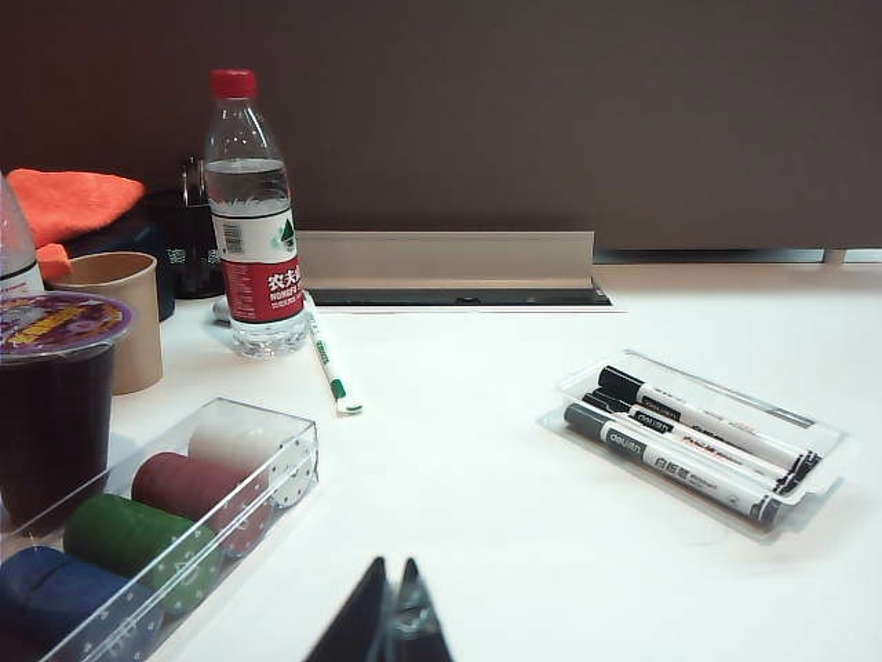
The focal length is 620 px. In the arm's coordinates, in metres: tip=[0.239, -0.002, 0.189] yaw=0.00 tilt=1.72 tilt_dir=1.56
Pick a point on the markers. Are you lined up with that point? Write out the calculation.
Markers: at (689, 439)
Spot straight below the gripper: below the picture
Offset right in the picture ≈ 0.154 m
Offset up in the picture ≈ 0.272 m
Picture right, in the arm's axes = (cos(yaw), sin(yaw)) = (cos(0.00), sin(0.00)) = (1.000, 0.000)
Picture up, in the arm's axes = (-sin(yaw), cos(yaw)) = (0.000, 1.000)
Move = offset right × picture right + offset up × picture up = 0.154 × (1.000, 0.000) + 0.272 × (0.000, 1.000) = (0.154, 0.272) m
Target = tip + move = (0.239, -0.002) + (0.154, 0.272) = (0.393, 0.270) m
Length of the move = √(0.154² + 0.272²) = 0.313 m
Lined up (within 0.02 m)? 0.313 ≥ 0.02, so no
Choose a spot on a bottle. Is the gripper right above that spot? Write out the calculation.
Bottle: at (255, 222)
Spot straight below the gripper: below the picture
Offset right in the picture ≈ -0.144 m
Offset up in the picture ≈ 0.404 m
Picture right, in the arm's axes = (cos(yaw), sin(yaw)) = (cos(0.00), sin(0.00)) = (1.000, 0.000)
Picture up, in the arm's axes = (-sin(yaw), cos(yaw)) = (0.000, 1.000)
Move = offset right × picture right + offset up × picture up = -0.144 × (1.000, 0.000) + 0.404 × (0.000, 1.000) = (-0.144, 0.404) m
Target = tip + move = (0.239, -0.002) + (-0.144, 0.404) = (0.095, 0.402) m
Length of the move = √((-0.144)² + 0.404²) = 0.429 m
Lined up (within 0.02 m)? 0.429 ≥ 0.02, so no
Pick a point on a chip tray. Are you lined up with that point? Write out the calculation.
Chip tray: at (167, 530)
Spot straight below the gripper: below the picture
Offset right in the picture ≈ -0.127 m
Offset up in the picture ≈ 0.164 m
Picture right, in the arm's axes = (cos(yaw), sin(yaw)) = (cos(0.00), sin(0.00)) = (1.000, 0.000)
Picture up, in the arm's axes = (-sin(yaw), cos(yaw)) = (0.000, 1.000)
Move = offset right × picture right + offset up × picture up = -0.127 × (1.000, 0.000) + 0.164 × (0.000, 1.000) = (-0.127, 0.164) m
Target = tip + move = (0.239, -0.002) + (-0.127, 0.164) = (0.112, 0.162) m
Length of the move = √((-0.127)² + 0.164²) = 0.207 m
Lined up (within 0.02 m)? 0.207 ≥ 0.02, so no
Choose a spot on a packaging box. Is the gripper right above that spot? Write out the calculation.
Packaging box: at (826, 444)
Spot straight below the gripper: below the picture
Offset right in the picture ≈ 0.230 m
Offset up in the picture ≈ 0.256 m
Picture right, in the arm's axes = (cos(yaw), sin(yaw)) = (cos(0.00), sin(0.00)) = (1.000, 0.000)
Picture up, in the arm's axes = (-sin(yaw), cos(yaw)) = (0.000, 1.000)
Move = offset right × picture right + offset up × picture up = 0.230 × (1.000, 0.000) + 0.256 × (0.000, 1.000) = (0.230, 0.256) m
Target = tip + move = (0.239, -0.002) + (0.230, 0.256) = (0.469, 0.254) m
Length of the move = √(0.230² + 0.256²) = 0.344 m
Lined up (within 0.02 m)? 0.344 ≥ 0.02, so no
